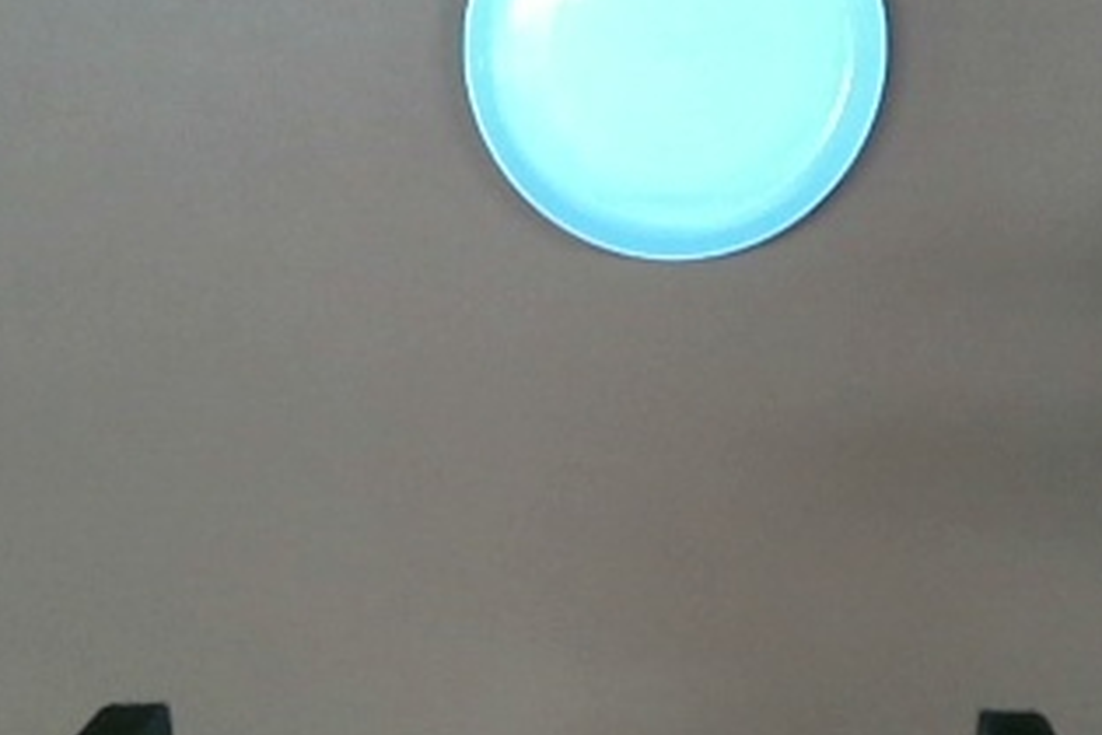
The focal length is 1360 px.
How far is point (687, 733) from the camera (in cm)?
66.2
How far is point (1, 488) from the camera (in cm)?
66.0
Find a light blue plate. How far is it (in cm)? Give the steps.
Location: (673, 50)
Endpoints: (467, 45), (886, 45)
Size in the image = 886 − 467 = 419 px
Real size ≈ 18.5 cm
Depth = focal length × real size ÷ size in the image = 1360 × 18.5 ÷ 419 = 60.0 cm
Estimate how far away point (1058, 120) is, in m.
0.611
